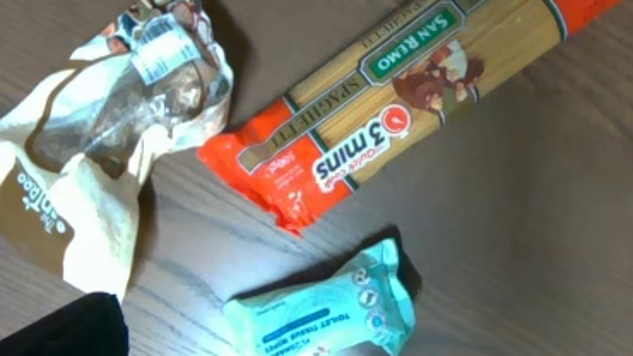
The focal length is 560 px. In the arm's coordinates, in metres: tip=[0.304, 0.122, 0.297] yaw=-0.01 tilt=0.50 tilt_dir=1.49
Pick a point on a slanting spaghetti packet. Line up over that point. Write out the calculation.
Slanting spaghetti packet: pixel (414, 77)
Where the gripper would land: (350, 195)
Offset right in the picture ≈ 0.042 m
Offset up in the picture ≈ 0.078 m
Picture right, in the arm's axes = (cos(yaw), sin(yaw)) = (cos(-0.01), sin(-0.01)) = (1.000, -0.010)
Picture up, in the arm's axes = (-sin(yaw), cos(yaw)) = (0.010, 1.000)
Move = offset right · picture right + offset up · picture up = 0.042 · (1.000, -0.010) + 0.078 · (0.010, 1.000) = (0.043, 0.078) m
Target = tip + move = (0.304, 0.122) + (0.043, 0.078) = (0.347, 0.200) m
Length of the move = √(0.043² + 0.078²) = 0.089 m
Lined up before the move (within 0.02 m)? 0.089 ≥ 0.02, so no
